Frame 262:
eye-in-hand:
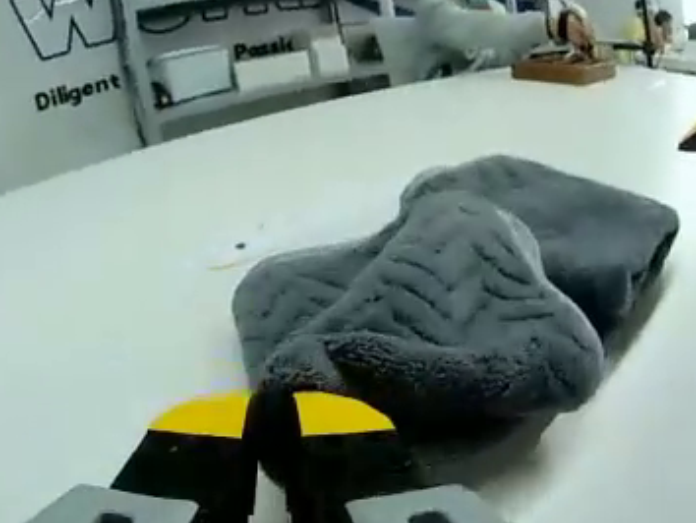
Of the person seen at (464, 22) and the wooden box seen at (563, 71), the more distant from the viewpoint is the person.
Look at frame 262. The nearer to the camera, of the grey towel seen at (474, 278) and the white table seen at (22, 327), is the grey towel.
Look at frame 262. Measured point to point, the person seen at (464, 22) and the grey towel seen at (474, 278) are 56 inches apart.
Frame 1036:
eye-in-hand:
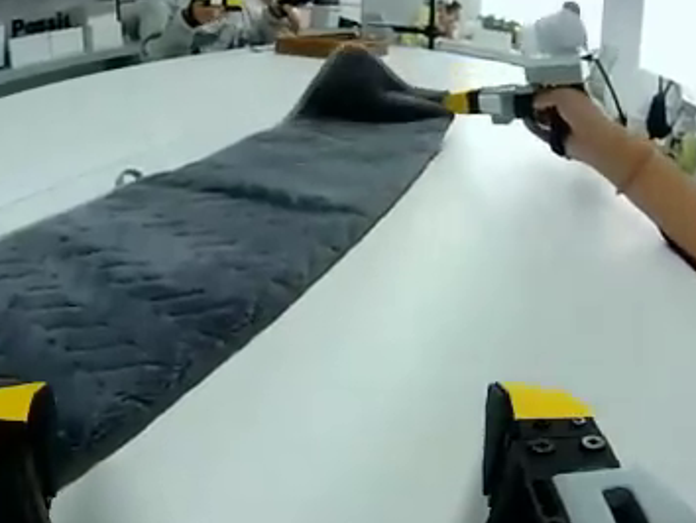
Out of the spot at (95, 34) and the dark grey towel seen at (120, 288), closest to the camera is the dark grey towel seen at (120, 288).
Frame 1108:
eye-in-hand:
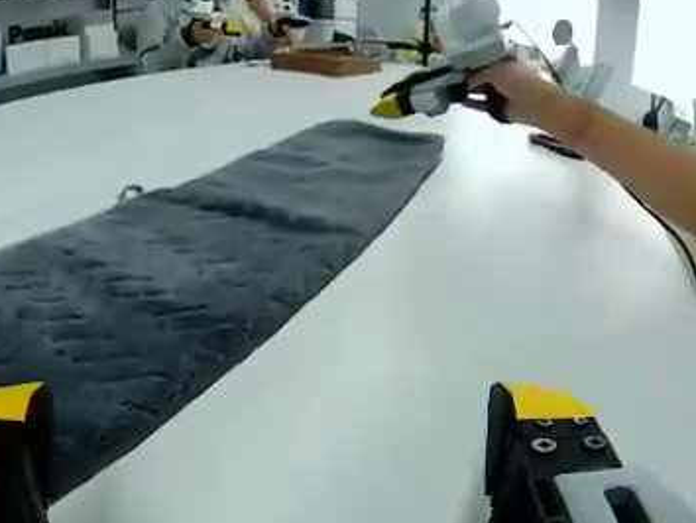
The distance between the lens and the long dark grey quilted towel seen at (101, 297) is 8 inches.
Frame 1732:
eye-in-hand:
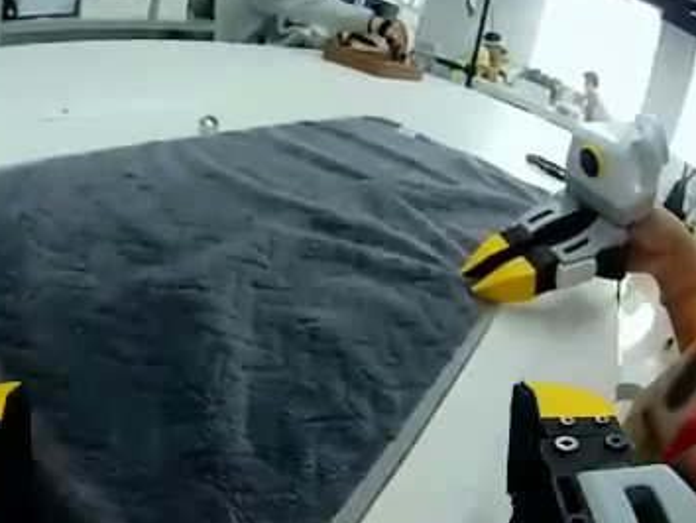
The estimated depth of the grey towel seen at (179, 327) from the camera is 8 inches.
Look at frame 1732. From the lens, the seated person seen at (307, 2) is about 52 inches away.
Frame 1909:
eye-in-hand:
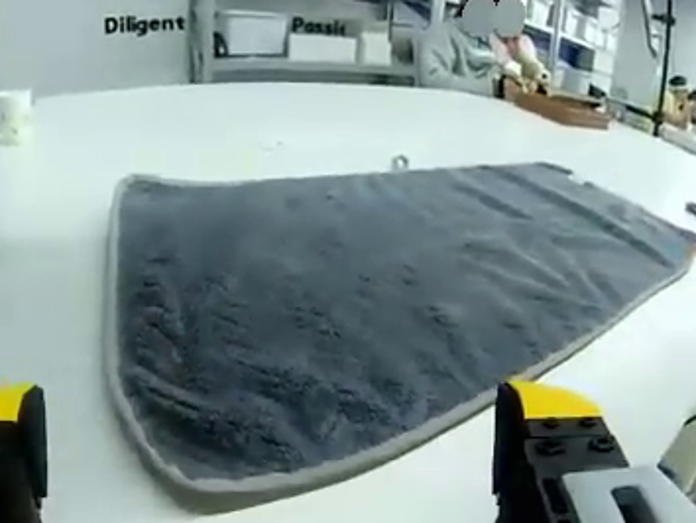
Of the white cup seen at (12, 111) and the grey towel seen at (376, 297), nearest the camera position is the grey towel.
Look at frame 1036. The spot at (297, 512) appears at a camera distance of 5 inches.
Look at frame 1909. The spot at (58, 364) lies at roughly 8 inches from the camera.
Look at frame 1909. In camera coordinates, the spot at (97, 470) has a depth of 6 inches.
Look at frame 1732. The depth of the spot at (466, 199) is 18 inches.
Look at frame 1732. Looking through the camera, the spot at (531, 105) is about 114 inches away.
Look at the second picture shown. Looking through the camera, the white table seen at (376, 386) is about 7 inches away.
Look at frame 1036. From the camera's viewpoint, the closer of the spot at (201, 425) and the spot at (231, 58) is the spot at (201, 425).
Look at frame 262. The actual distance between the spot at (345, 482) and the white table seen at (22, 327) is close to 12 inches.
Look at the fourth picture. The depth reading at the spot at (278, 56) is 45 inches.
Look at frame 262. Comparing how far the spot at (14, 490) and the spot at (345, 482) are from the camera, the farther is the spot at (14, 490).
